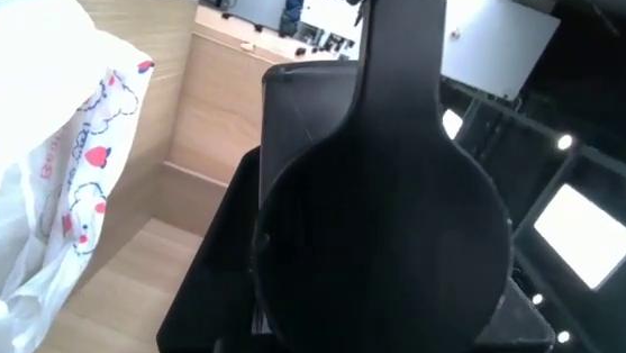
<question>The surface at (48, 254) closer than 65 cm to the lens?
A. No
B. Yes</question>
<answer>B</answer>
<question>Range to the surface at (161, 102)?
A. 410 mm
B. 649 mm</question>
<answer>B</answer>
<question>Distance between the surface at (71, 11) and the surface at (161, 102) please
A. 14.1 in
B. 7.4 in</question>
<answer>A</answer>
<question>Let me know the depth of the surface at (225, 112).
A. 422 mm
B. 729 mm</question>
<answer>B</answer>
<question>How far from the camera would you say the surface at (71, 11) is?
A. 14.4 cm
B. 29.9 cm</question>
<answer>B</answer>
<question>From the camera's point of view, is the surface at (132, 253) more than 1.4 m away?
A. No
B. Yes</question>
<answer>A</answer>
